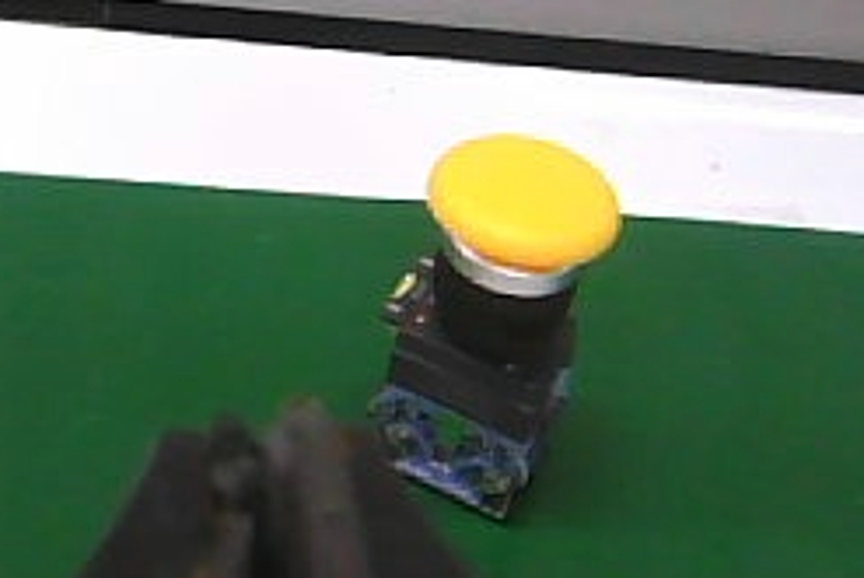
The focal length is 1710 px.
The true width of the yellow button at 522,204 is 3.7 cm.
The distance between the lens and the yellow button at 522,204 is 32.6 cm.
